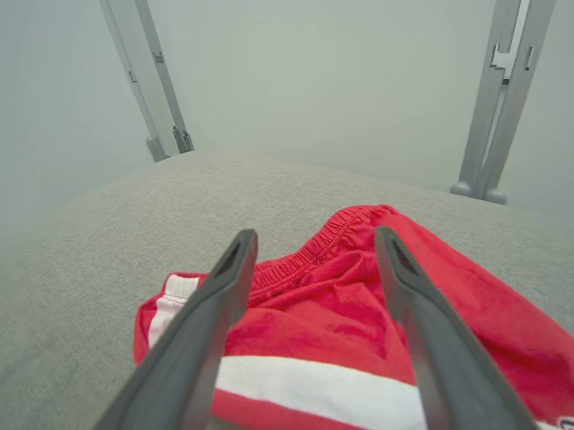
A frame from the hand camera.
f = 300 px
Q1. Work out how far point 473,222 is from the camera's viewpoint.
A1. 29.8 centimeters.

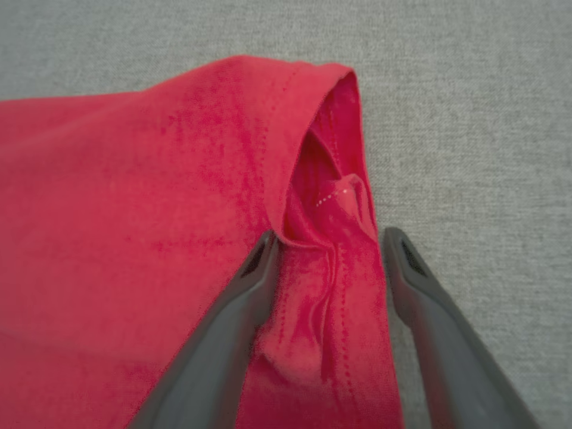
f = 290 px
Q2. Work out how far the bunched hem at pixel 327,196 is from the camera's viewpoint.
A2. 9.6 centimeters.

